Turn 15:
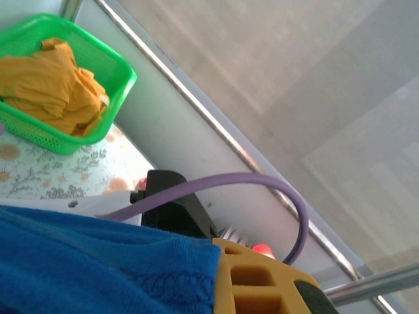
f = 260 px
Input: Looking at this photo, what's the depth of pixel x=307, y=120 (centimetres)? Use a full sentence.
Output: From the lens, pixel x=307, y=120 is about 58.9 cm away.
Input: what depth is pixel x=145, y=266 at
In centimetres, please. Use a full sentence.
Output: Pixel x=145, y=266 is at a depth of 6.3 cm.
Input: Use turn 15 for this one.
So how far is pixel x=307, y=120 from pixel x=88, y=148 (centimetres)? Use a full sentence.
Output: The real-world distance between pixel x=307, y=120 and pixel x=88, y=148 is approximately 51.1 cm.
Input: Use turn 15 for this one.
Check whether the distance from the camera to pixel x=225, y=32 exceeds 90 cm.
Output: no
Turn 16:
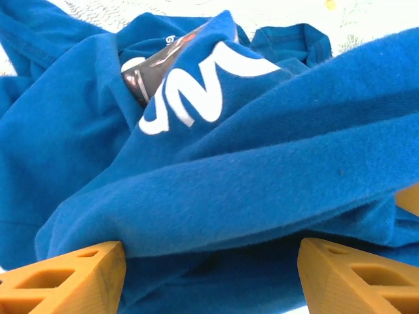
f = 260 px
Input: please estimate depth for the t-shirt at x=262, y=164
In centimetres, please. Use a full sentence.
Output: The t-shirt at x=262, y=164 is at a depth of 7.1 cm.
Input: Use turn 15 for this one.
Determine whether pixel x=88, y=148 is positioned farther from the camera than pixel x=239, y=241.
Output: no
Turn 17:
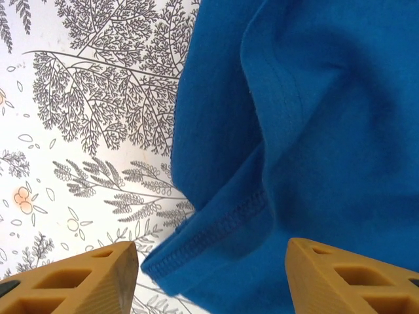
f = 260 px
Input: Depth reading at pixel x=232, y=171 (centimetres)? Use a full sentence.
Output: Pixel x=232, y=171 is at a depth of 12.1 cm.
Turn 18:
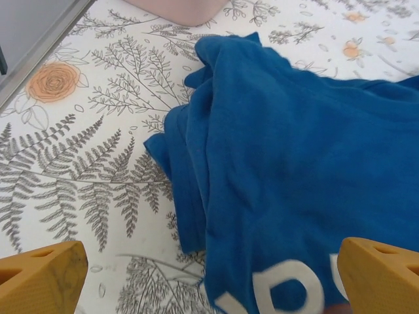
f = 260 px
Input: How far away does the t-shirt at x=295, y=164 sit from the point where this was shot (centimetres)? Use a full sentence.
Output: The estimated depth of the t-shirt at x=295, y=164 from the camera is 12.1 cm.
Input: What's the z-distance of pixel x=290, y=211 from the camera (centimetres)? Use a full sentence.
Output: Pixel x=290, y=211 sits 11.8 cm from the camera.
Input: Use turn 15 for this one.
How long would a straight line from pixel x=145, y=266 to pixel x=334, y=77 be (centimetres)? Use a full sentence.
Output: The distance of pixel x=145, y=266 from pixel x=334, y=77 is about 58.1 cm.
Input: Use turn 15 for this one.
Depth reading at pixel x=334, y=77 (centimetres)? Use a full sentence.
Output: Pixel x=334, y=77 is at a depth of 53.4 cm.
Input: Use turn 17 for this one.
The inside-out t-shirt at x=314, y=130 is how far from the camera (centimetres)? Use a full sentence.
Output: The estimated depth of the inside-out t-shirt at x=314, y=130 from the camera is 11.2 cm.
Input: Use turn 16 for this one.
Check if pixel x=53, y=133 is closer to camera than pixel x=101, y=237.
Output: no
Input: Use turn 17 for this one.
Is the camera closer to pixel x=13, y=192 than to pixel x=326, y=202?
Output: no
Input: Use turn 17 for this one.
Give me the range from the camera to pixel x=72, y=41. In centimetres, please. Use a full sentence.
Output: Pixel x=72, y=41 lies at roughly 14.6 cm from the camera.
